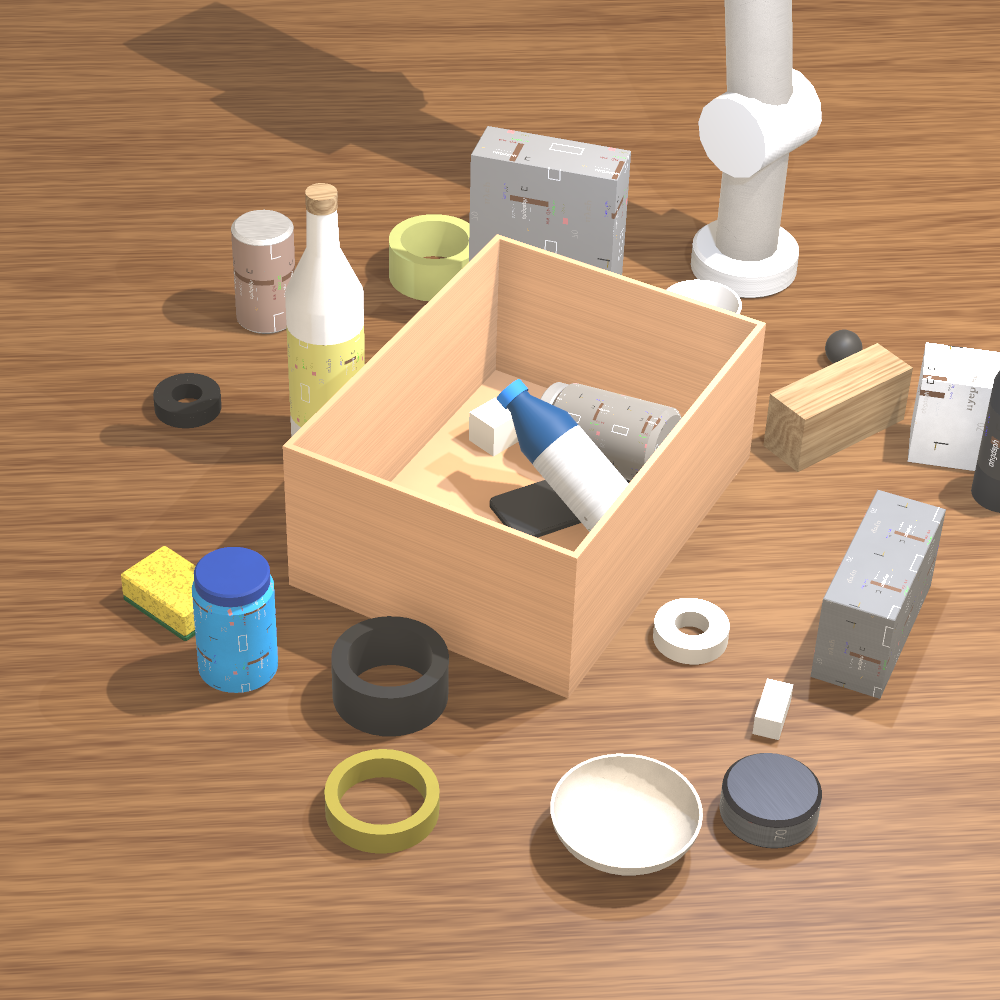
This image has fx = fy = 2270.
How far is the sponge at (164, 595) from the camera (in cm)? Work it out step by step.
Actual span ≈ 6.3 cm
Edges: (150, 616), (187, 561)
Span in pixels = sqrt((187 - 150)^2 + (616 - 561)^2) = 66 px
Depth = focal length * actual span / span in pixels = 2270 * 6.3 / 66 = 216.7 cm
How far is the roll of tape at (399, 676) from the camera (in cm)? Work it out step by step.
Actual span ≈ 10.2 cm
Edges: (332, 676), (448, 676)
Span in pixels = 448 - 332 = 116 px
Depth = focal length * actual span / span in pixels = 2270 * 10.2 / 116 = 199.6 cm
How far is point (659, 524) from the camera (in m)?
2.13
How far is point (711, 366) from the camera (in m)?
2.27
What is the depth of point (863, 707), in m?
2.06
